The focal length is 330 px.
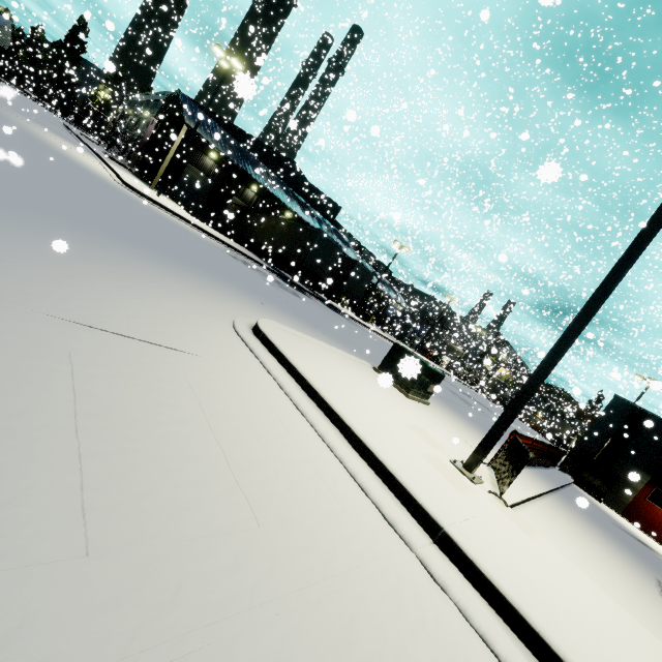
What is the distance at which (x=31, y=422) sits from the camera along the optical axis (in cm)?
201

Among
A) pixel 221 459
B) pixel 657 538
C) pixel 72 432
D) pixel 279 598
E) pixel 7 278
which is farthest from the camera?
pixel 657 538

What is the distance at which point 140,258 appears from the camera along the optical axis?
6824 mm

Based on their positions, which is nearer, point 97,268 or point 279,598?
point 279,598

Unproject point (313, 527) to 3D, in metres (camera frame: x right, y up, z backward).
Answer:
(-0.14, -1.57, -2.65)

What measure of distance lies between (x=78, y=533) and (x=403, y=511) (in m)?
3.00

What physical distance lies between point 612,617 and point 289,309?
11.2 meters

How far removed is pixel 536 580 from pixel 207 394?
4.04 m

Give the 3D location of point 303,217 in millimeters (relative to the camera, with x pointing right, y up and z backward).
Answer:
(-2759, 11399, -33312)

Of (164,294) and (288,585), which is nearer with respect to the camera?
(288,585)

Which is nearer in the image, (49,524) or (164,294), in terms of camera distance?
(49,524)

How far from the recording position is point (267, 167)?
3466cm

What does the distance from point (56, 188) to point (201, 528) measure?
9506 mm

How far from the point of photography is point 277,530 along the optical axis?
2.40m

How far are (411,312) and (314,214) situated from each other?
1225 inches

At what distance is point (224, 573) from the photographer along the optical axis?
187 centimetres

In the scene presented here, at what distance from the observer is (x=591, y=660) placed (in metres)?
2.70

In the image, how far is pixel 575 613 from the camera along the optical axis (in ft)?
11.1

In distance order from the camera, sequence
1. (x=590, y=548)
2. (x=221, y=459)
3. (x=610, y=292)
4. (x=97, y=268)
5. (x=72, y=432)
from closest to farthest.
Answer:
1. (x=72, y=432)
2. (x=221, y=459)
3. (x=97, y=268)
4. (x=610, y=292)
5. (x=590, y=548)

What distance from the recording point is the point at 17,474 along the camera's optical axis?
1.69 meters

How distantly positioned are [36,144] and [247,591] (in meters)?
17.6

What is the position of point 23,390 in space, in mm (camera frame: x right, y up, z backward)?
(-2016, -390, -2168)

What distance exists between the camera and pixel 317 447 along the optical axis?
12.8ft
